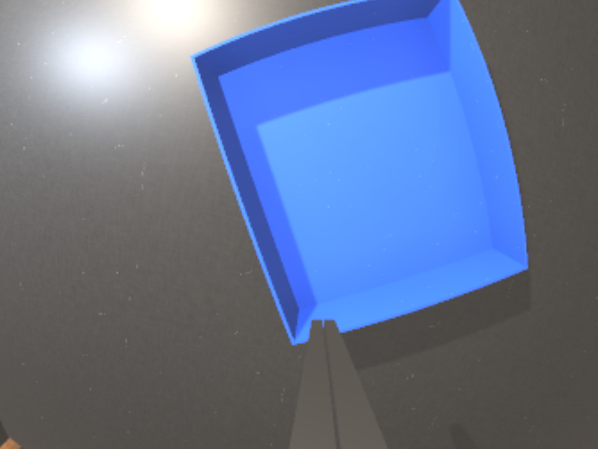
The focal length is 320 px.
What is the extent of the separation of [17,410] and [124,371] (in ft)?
1.377

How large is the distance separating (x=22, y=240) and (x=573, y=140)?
653 mm

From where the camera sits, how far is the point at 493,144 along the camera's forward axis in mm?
209

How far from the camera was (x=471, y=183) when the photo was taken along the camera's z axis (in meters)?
0.251

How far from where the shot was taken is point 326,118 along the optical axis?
24.9 cm

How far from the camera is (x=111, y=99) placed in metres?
0.258

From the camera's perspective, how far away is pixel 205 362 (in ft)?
1.003

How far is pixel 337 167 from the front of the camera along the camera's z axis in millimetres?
256

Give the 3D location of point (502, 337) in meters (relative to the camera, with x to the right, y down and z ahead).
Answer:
(0.223, 0.120, 0.280)

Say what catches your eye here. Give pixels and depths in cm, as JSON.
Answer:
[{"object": "bin", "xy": [367, 158], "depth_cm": 25.3}]

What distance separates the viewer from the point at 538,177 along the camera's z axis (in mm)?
247

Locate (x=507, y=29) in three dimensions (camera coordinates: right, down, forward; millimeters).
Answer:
(203, -193, 220)

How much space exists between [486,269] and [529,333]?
0.145 meters

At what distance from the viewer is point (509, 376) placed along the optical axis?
0.950 ft

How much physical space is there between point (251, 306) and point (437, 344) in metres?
0.192
